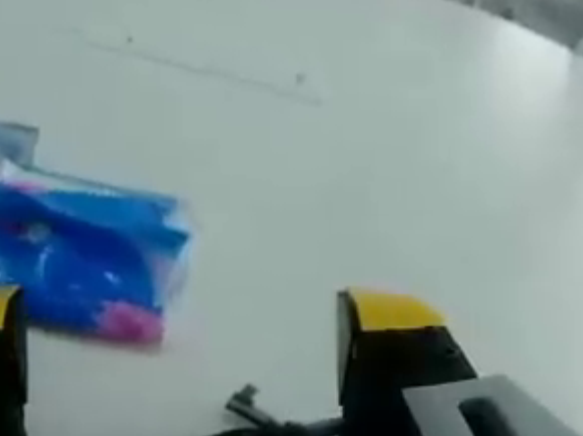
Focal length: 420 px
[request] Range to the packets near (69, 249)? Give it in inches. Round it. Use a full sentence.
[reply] Relative to the camera, the packets near (69, 249) sits at a depth of 9 inches.
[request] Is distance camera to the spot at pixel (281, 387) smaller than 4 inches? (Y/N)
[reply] N
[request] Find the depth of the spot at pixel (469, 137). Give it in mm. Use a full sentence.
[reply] The spot at pixel (469, 137) sits 456 millimeters from the camera.
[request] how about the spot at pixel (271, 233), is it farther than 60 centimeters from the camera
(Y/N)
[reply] N
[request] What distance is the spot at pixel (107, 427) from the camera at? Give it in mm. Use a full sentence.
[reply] The distance between the lens and the spot at pixel (107, 427) is 185 millimeters.
